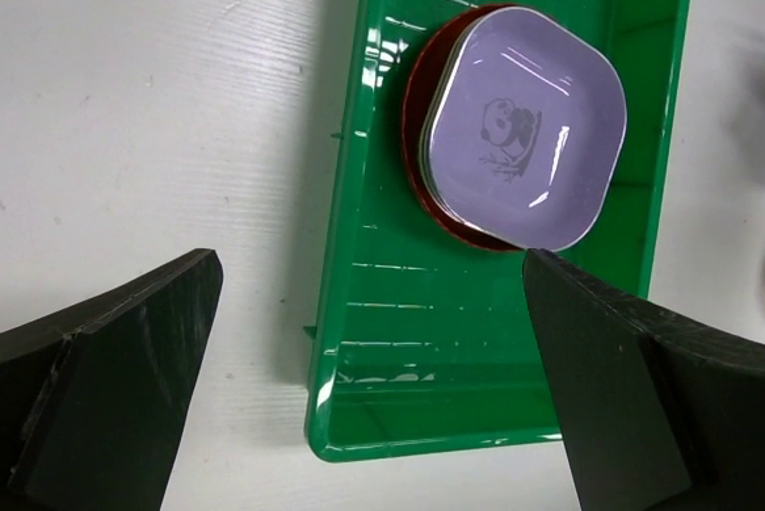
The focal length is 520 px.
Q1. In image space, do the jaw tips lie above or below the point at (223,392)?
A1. above

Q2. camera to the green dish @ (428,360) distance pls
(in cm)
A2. 37.2 centimetres

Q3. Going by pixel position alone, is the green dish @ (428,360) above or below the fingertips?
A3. below

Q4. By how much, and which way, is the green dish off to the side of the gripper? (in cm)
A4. 3.4 centimetres to the right

